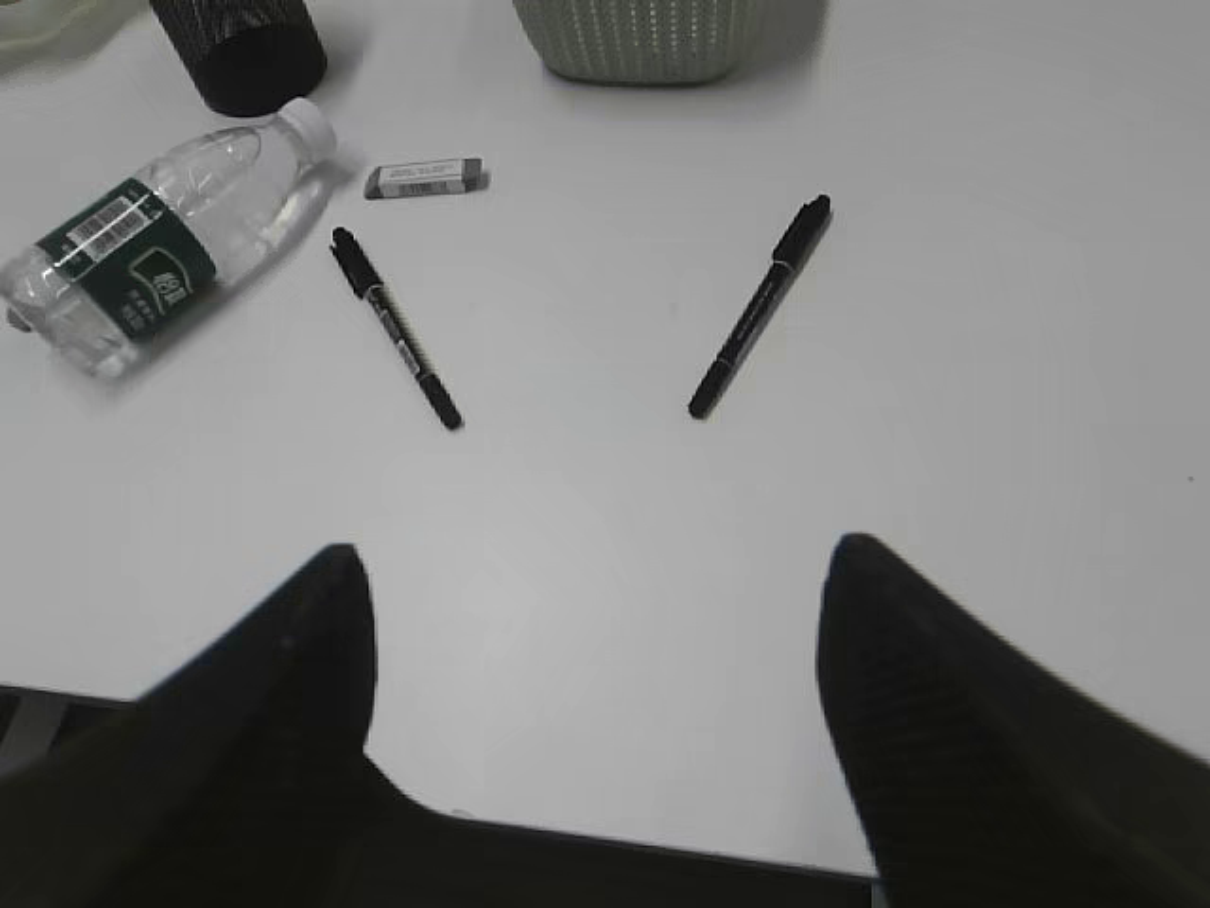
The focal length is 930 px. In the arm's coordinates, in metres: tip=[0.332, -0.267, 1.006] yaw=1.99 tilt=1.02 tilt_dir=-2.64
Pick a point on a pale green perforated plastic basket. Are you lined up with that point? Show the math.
Pale green perforated plastic basket: at (645, 38)
Spot straight below the gripper: (685, 877)
Offset right in the picture ≈ 0.007 m (measured in the arm's xy plane; from this camera angle, the point appears left of the landing spot)
Offset up in the picture ≈ 0.387 m
Picture right, in the arm's axes = (cos(yaw), sin(yaw)) = (cos(1.99), sin(1.99)) = (-0.407, 0.913)
Picture up, in the arm's axes = (-sin(yaw), cos(yaw)) = (-0.913, -0.407)
Move = offset right × picture right + offset up × picture up = 0.007 × (-0.407, 0.913) + 0.387 × (-0.913, -0.407) = (-0.356, -0.151) m
New position = tip + move = (0.332, -0.267) + (-0.356, -0.151) = (-0.024, -0.418) m
Length of the move = √((-0.356)² + (-0.151)²) = 0.387 m
Lined up (within 0.02 m)? 0.387 ≥ 0.02, so no
